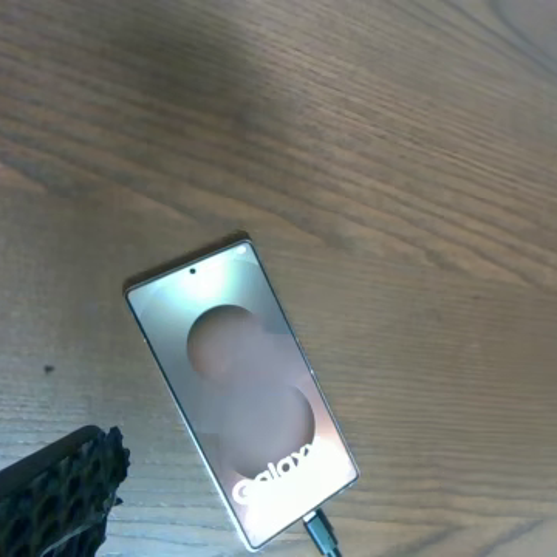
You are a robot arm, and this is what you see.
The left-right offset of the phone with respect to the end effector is 0.053 metres left.
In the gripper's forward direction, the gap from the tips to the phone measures 0.157 metres.
